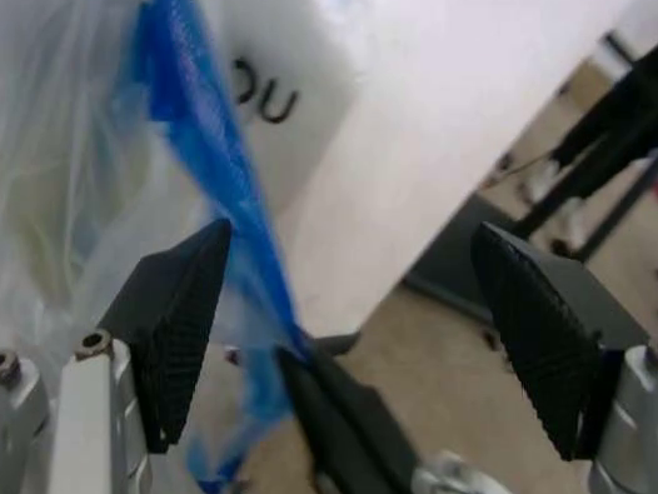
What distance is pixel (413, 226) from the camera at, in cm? About 64.4 cm
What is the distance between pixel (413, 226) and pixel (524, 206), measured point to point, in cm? About 141.4 cm
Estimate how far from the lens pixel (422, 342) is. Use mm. About 1051 mm
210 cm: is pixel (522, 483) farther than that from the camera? Nope
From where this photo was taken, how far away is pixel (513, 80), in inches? About 19.8 in
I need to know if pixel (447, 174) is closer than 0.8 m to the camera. Yep
